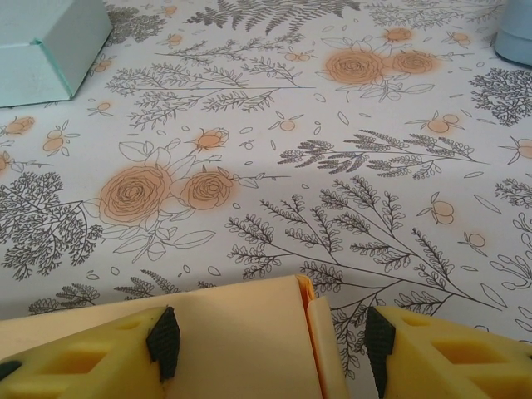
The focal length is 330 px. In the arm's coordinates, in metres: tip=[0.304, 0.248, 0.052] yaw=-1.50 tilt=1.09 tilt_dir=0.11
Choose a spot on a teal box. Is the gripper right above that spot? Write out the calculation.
Teal box: pixel (52, 39)
Going straight down, the gripper lands at: (272, 322)
Gap right in the picture ≈ -0.140 m
Gap up in the picture ≈ 0.186 m
Picture right, in the arm's axes = (cos(yaw), sin(yaw)) = (cos(-1.50), sin(-1.50)) = (0.071, -0.997)
Picture up, in the arm's axes = (-sin(yaw), cos(yaw)) = (0.997, 0.071)
Move = gap right * picture right + gap up * picture up = -0.140 * (0.071, -0.997) + 0.186 * (0.997, 0.071) = (0.176, 0.153) m
New position = tip + move = (0.304, 0.248) + (0.176, 0.153) = (0.480, 0.401) m
Distance to move = sqrt(0.176^2 + 0.153^2) = 0.233 m
Lined up (within 0.02 m)? 0.233 >= 0.02, so no
